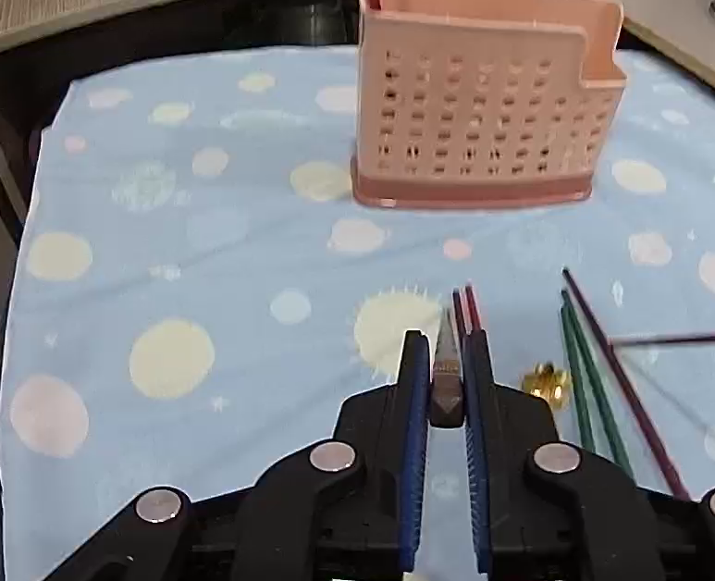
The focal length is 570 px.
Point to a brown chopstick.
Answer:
[447,385]

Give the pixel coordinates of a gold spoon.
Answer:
(548, 380)

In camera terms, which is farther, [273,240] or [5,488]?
[273,240]

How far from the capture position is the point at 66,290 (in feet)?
1.123

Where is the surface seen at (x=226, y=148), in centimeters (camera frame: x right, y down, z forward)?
(-10.9, -11.2, 44.5)

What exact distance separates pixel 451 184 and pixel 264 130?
0.565 feet

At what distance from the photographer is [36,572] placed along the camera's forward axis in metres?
0.227

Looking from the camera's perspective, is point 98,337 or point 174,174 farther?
point 174,174

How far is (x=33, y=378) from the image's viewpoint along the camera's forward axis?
0.295 m

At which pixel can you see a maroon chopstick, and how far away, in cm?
(629, 388), 30.7 cm

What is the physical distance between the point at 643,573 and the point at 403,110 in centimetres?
33.2

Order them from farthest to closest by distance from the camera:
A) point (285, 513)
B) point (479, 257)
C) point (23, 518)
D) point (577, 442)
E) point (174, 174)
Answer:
point (174, 174)
point (479, 257)
point (577, 442)
point (23, 518)
point (285, 513)

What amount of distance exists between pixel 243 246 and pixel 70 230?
0.440 feet

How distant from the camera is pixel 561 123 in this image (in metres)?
0.360

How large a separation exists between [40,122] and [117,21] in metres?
0.270

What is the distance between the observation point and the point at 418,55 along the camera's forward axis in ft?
1.040

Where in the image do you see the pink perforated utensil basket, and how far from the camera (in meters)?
(486, 103), 0.342 meters

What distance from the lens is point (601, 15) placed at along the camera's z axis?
13.75 inches

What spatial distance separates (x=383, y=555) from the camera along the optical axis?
68mm

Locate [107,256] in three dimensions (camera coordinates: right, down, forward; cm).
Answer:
(-17.3, -1.8, 36.7)

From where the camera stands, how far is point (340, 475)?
7.6 centimetres

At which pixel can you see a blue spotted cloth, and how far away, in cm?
[186,265], 36.7 cm
